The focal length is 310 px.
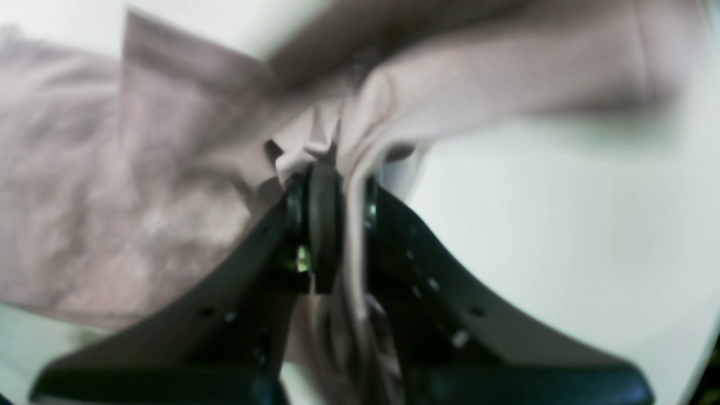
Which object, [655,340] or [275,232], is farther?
[655,340]

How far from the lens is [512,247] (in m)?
0.26

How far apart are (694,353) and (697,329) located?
25 millimetres

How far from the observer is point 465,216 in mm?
243

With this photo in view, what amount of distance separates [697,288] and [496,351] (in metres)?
0.42

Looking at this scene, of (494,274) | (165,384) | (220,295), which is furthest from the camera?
(494,274)

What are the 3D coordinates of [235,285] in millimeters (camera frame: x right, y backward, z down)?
(-26, -64, 17)

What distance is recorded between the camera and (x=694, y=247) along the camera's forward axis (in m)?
0.30

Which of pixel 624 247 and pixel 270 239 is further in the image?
pixel 624 247

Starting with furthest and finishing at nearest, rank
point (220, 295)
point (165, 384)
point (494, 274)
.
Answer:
point (494, 274) → point (220, 295) → point (165, 384)

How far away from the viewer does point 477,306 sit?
0.193 feet

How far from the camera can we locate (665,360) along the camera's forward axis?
30.0 cm

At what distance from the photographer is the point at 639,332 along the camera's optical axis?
11.47 inches

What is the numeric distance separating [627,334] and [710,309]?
11.4 centimetres

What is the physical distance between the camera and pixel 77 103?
6.36 inches

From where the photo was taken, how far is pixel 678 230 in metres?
0.30

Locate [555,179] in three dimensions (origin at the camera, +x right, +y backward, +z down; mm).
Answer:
(165, -261, -20)

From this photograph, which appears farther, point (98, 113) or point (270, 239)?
point (98, 113)

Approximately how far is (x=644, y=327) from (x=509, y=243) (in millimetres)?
176

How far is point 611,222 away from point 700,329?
0.17 meters

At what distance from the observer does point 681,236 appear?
0.978 feet

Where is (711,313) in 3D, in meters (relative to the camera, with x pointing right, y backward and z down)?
(0.364, -0.312, 0.115)

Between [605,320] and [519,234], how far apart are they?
5.00 inches
